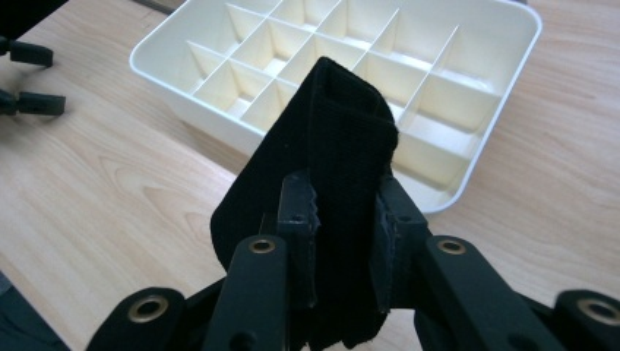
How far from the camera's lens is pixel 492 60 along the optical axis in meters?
0.29

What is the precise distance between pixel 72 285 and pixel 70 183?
0.11 meters

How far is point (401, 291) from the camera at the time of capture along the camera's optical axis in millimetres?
78

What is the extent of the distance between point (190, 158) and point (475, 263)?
0.29 metres

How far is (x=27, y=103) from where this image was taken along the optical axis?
0.33m

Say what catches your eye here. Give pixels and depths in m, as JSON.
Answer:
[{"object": "tray", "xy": [505, 28], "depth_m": 0.260}, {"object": "folded black cloth", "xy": [329, 146], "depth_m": 0.089}]

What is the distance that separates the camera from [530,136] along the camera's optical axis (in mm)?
275

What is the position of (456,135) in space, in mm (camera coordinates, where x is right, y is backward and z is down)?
(133, -284, -37)

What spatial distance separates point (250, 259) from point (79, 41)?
0.51 m

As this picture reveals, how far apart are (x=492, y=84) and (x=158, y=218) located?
0.33 meters

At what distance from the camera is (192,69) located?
340mm

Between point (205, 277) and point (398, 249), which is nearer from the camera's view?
point (398, 249)

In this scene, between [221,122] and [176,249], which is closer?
[221,122]

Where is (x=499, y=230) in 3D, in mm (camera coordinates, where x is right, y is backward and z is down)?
(147, -243, 42)

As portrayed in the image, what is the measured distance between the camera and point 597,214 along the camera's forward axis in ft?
0.78

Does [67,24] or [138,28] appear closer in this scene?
[138,28]

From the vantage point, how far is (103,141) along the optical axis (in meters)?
0.34

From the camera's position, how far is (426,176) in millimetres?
263
